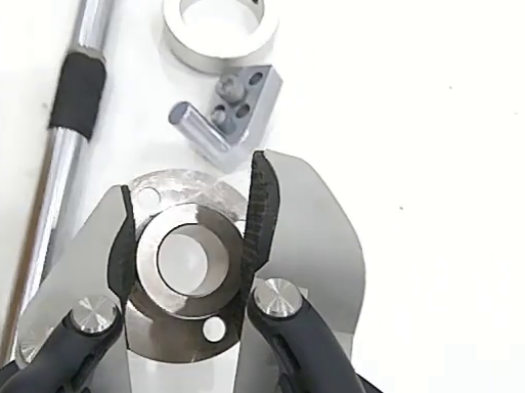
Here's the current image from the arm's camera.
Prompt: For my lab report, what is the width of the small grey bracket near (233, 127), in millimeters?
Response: Probably around 27 millimeters.

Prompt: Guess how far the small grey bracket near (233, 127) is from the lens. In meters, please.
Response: 0.187 meters, roughly.

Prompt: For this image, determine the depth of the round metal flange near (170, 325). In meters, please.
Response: I'd say 0.114 meters.

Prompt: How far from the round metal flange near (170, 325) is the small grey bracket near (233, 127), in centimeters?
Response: Estimated: 9.2 centimeters.

